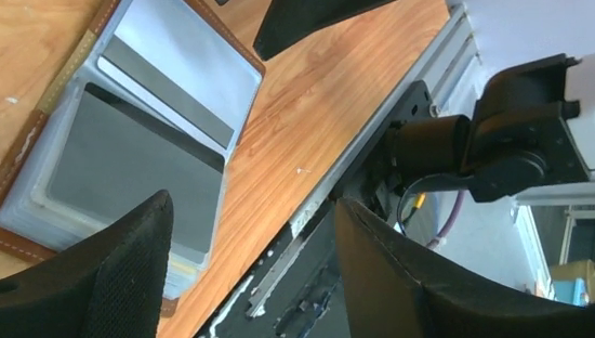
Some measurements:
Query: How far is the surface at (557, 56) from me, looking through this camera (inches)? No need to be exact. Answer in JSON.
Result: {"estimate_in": 13}
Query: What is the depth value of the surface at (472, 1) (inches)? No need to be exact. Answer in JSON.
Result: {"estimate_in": 25}
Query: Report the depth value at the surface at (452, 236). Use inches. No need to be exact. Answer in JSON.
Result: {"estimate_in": 21}
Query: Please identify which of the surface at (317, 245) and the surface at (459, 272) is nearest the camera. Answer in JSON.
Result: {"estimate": "surface at (459, 272)"}
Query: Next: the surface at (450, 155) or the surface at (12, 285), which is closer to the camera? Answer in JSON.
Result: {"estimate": "surface at (12, 285)"}
